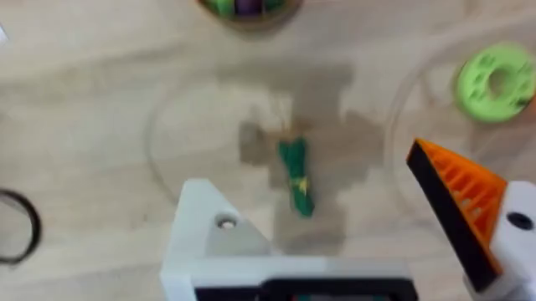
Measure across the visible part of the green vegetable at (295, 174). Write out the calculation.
Actual size ~ 10.3 cm
Endpoints: (291, 141), (300, 215)
Apparent size = sqrt((300 - 291)**2 + (215 - 141)**2) = 75 px
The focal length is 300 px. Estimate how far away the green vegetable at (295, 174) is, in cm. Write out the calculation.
Distance = focal length * actual size / apparent size = 300 * 10.3 / 75 = 41.2 cm
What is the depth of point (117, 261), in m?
0.43
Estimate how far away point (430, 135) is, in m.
0.41
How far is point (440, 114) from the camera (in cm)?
41.2
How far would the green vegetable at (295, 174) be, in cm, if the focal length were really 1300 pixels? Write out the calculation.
Distance = focal length * actual size / apparent size = 1300 * 10.3 / 75 = 178.5 cm
